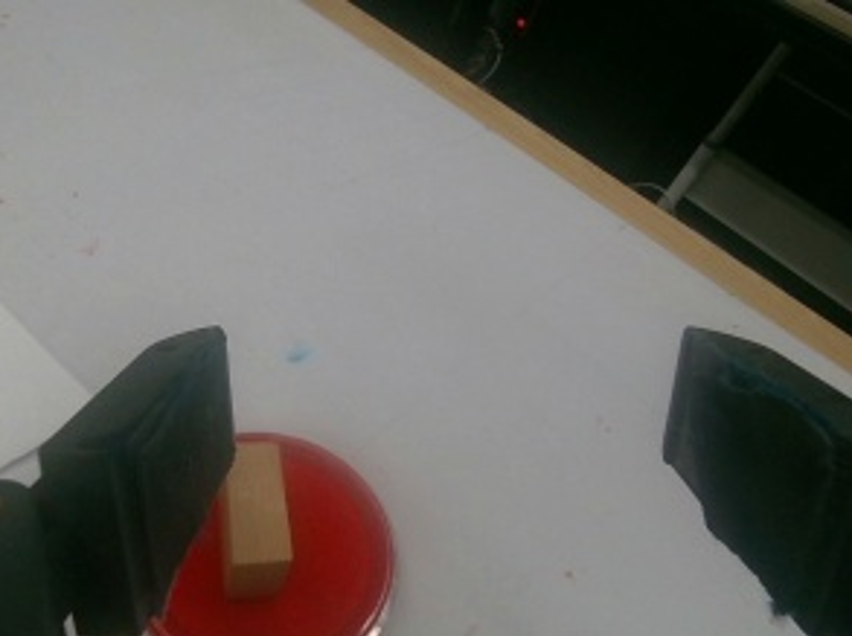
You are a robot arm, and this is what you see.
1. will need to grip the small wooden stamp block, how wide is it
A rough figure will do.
2 centimeters
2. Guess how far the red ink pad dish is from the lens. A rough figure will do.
18 centimeters
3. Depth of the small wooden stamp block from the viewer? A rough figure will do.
16 centimeters
